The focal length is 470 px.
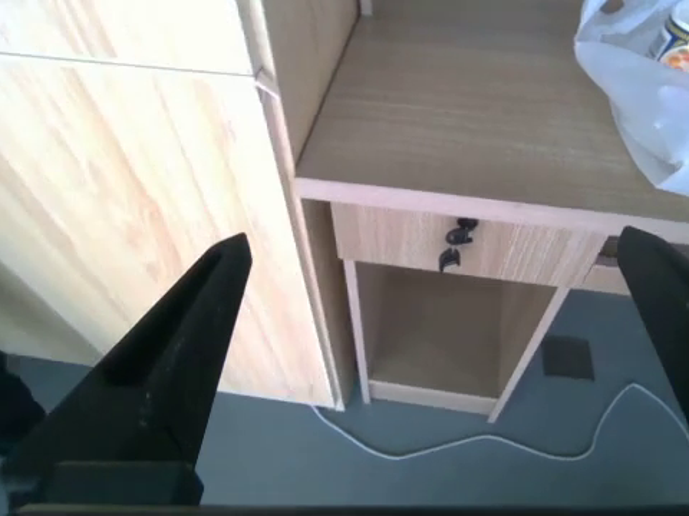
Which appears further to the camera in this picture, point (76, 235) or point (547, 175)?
point (76, 235)

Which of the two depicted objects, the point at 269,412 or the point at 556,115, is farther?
the point at 269,412

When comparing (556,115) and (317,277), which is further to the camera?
(317,277)

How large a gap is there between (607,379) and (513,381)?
39.2 centimetres

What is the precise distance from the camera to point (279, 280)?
0.66m

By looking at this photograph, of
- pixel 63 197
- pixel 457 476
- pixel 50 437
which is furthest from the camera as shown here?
pixel 457 476

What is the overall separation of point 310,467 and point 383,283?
0.46 meters

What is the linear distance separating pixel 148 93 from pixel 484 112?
347 millimetres

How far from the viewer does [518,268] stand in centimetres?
55.4

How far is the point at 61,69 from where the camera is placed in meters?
0.43

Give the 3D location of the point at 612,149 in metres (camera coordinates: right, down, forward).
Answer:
(0.289, -0.117, 0.477)

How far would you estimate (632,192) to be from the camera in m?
0.44

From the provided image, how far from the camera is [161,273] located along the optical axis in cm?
68.6

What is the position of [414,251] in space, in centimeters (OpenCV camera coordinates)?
(8.5, -0.7, 56.0)

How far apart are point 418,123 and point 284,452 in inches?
33.57

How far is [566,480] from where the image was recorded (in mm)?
964

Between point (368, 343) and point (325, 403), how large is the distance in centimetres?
22.7

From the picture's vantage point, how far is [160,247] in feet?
2.05

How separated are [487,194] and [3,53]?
455mm

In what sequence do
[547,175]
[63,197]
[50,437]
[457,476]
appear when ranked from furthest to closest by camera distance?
[457,476] > [63,197] > [547,175] > [50,437]

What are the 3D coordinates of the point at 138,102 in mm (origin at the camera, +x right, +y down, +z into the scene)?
(-184, -140, 437)

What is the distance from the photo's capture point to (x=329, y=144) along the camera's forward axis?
1.656 ft

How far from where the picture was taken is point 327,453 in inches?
41.97
